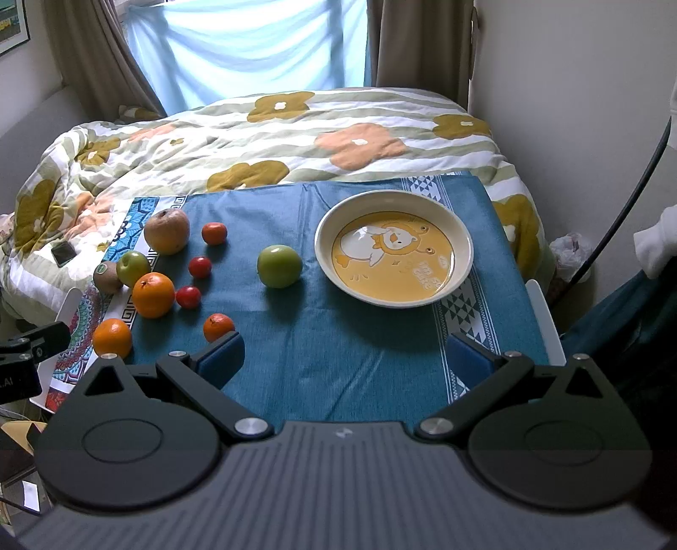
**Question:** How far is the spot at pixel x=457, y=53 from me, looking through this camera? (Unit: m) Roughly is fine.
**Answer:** ~1.2m

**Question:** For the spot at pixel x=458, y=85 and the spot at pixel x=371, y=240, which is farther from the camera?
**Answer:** The spot at pixel x=458, y=85

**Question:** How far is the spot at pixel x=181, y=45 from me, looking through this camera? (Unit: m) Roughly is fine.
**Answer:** ~1.2m

